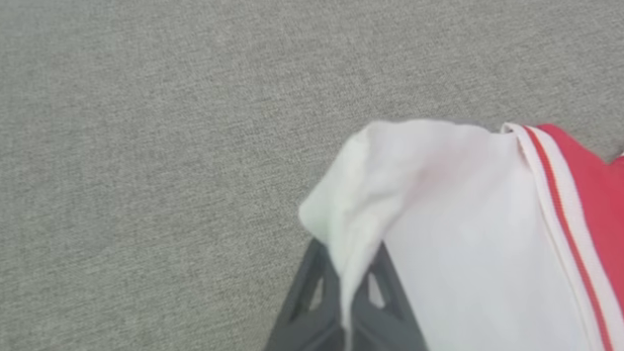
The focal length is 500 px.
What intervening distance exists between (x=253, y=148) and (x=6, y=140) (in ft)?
0.353

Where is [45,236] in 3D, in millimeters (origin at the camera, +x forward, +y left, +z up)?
(201, 103, -24)

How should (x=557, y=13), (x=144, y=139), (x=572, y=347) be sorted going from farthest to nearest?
(x=557, y=13), (x=144, y=139), (x=572, y=347)

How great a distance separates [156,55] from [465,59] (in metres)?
0.149

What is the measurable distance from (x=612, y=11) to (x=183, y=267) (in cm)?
24.9

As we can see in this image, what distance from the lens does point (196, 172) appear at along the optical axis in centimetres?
21.1

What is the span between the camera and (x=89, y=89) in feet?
0.793

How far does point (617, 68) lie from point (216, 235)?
0.203 metres

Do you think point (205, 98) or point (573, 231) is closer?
point (573, 231)

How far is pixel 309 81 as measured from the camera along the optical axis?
0.234 m

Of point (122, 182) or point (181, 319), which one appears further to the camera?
point (122, 182)

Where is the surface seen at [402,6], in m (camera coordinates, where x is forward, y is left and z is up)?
(0.259, -0.047, 0.088)

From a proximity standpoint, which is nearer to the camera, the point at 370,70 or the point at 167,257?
the point at 167,257

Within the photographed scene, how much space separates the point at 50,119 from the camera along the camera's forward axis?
0.765 ft

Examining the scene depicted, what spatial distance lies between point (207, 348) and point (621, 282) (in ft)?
0.485

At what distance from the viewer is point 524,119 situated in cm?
21.4

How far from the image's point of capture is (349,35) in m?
0.249

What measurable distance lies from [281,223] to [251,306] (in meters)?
0.035

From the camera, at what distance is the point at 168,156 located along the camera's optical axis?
21.7cm

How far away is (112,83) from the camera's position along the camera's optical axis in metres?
0.243

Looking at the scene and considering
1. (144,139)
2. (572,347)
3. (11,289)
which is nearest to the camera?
(572,347)

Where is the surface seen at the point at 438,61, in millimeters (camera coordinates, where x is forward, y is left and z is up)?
(236, -60, 55)

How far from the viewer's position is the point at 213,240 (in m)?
0.194
